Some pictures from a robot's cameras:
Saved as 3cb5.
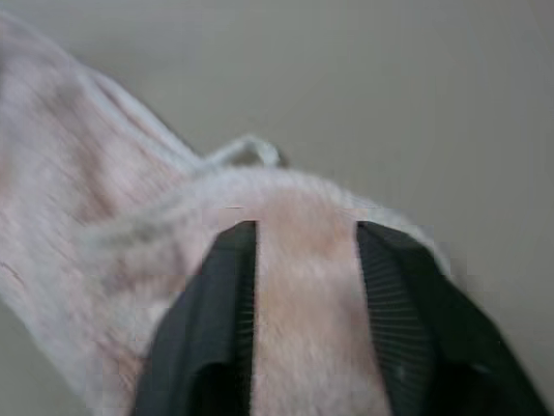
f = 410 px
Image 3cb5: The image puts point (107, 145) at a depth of 215 millimeters.
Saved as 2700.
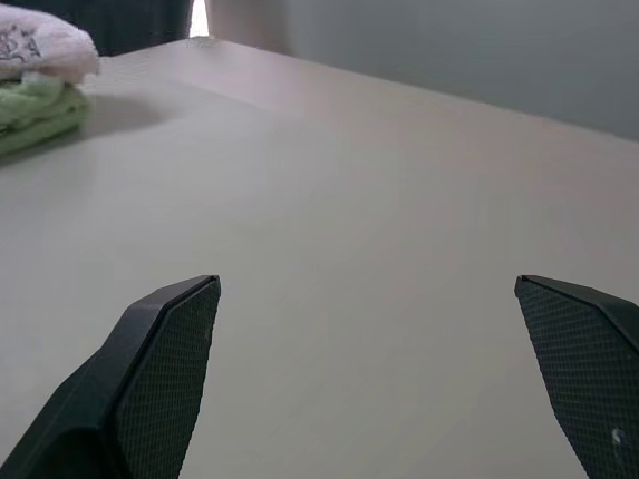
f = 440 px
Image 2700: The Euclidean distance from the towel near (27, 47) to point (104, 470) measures 510 millimeters.
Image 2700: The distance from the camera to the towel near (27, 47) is 435 millimeters.
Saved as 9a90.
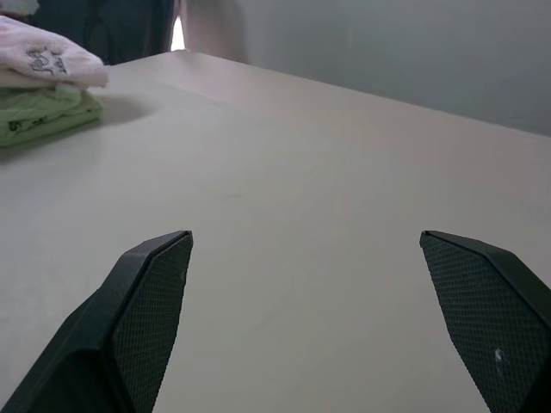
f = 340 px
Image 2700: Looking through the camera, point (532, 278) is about 98 millimeters away.
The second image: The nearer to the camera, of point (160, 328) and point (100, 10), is point (160, 328).
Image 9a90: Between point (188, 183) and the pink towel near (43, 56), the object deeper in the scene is the pink towel near (43, 56).
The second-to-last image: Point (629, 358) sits 65 millimeters from the camera.
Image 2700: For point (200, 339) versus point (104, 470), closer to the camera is point (104, 470).
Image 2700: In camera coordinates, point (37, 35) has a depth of 446 millimeters.
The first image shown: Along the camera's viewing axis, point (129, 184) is 199 millimeters out.
